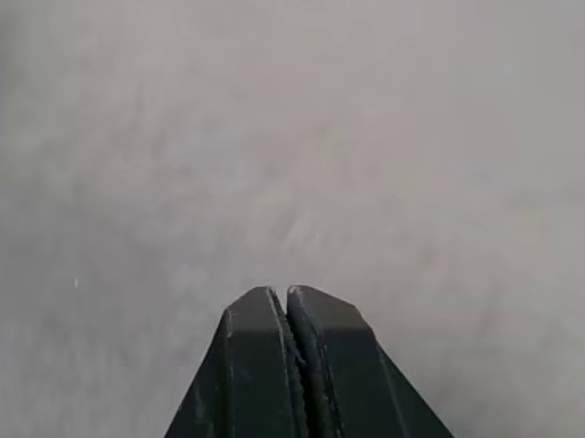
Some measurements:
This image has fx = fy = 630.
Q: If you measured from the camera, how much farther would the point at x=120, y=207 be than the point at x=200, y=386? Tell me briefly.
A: by 13.8 cm
